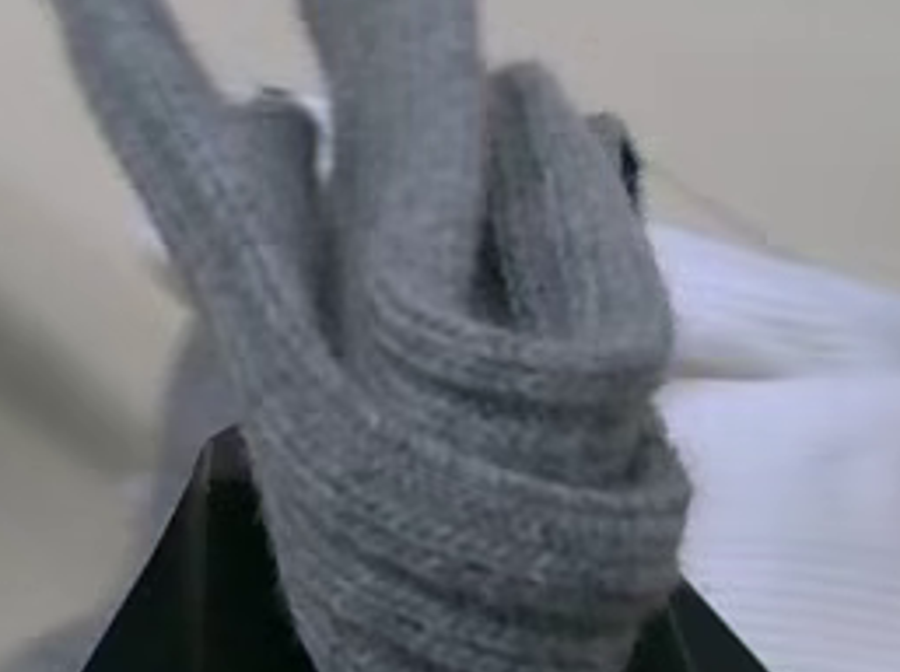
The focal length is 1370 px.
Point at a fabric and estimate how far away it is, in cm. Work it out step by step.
Position in the image: (439, 320)
Edge pixels: (259, 487), (659, 370)
Apparent size = sqrt((659 - 259)^2 + (487 - 370)^2) = 417 px
Real size: about 1.9 cm
Depth = focal length * real size / apparent size = 1370 * 1.9 / 417 = 6.2 cm
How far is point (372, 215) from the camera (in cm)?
6.7
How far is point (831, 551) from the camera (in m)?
0.28
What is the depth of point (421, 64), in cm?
7.6
